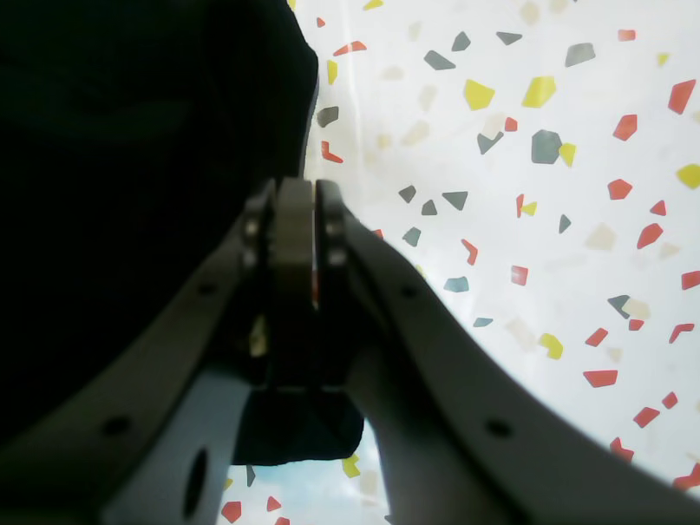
How much farther off is the surface at (343, 127) than the surface at (142, 60), in centimeters? Approx. 2.8 centimetres.
Compute the depth of the surface at (330, 96) in camera coordinates. Give it in centimeters. Approx. 19.8 centimetres.
What depth does the camera see the surface at (428, 493) at, in centimeters? Approx. 6.9 centimetres.
What is the direct line distance between the surface at (683, 65) and the surface at (513, 178), in centimeters? Approx. 8.1 centimetres.
Estimate the distance that separates the surface at (330, 96) and the surface at (428, 493). Give it in centimeters. Approx. 16.5 centimetres.
Estimate the camera's range to the surface at (513, 178). Give it in centimeters. Approx. 20.7 centimetres.
Where along the depth axis is the surface at (585, 145), counting from the camera, in centimeters? Approx. 20.7 centimetres.
What distance is the surface at (683, 65) from the camera at, in centimeters? Approx. 20.5 centimetres.
